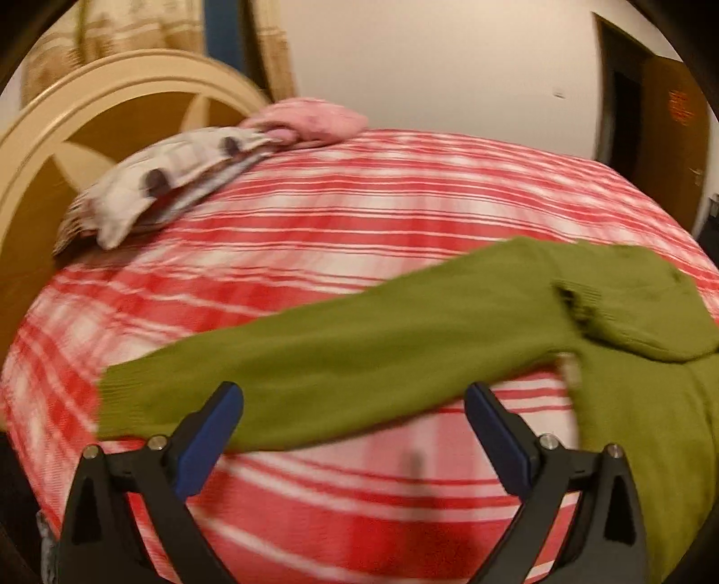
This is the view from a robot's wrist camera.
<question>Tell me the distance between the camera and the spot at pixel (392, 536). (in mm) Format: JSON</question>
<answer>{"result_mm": 97}</answer>
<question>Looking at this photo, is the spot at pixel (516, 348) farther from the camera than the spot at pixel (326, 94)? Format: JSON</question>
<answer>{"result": false}</answer>
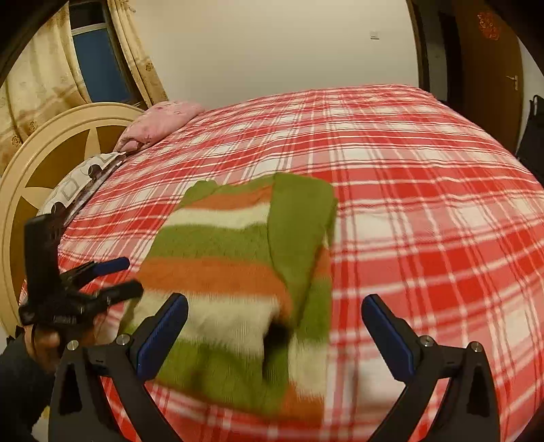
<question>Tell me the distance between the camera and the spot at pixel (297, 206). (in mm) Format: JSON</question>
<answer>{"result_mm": 216}</answer>
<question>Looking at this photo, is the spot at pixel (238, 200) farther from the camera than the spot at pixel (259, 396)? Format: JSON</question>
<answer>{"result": true}</answer>
